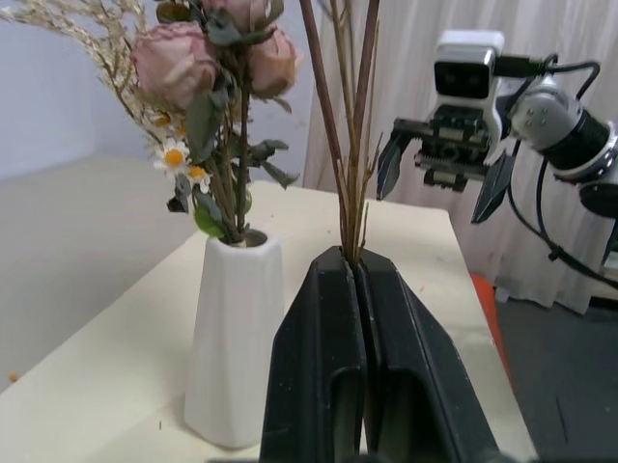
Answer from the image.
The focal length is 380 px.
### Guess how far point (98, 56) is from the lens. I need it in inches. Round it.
9

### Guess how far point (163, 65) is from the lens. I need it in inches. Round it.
7

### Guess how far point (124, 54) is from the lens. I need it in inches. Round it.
8

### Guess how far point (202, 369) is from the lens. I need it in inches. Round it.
9

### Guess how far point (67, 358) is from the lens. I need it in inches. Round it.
12

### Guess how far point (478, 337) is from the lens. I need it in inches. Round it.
15

